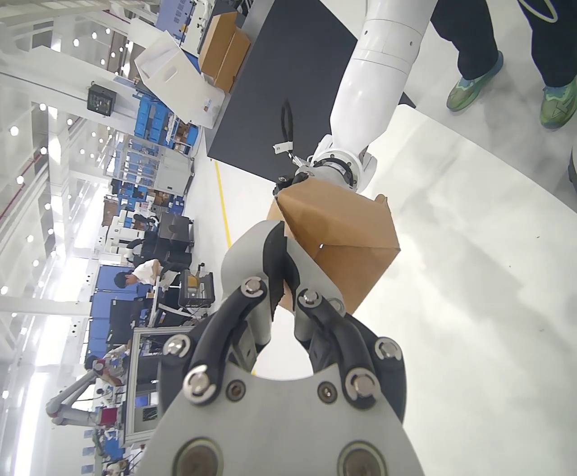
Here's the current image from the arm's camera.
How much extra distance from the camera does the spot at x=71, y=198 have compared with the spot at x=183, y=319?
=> roughly 262.0 centimetres
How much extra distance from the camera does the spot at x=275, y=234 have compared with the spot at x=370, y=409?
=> roughly 5.9 centimetres
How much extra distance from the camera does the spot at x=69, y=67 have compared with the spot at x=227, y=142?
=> roughly 332.4 centimetres
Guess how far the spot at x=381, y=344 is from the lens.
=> roughly 7.4 centimetres
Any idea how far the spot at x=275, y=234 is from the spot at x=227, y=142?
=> roughly 103.6 centimetres
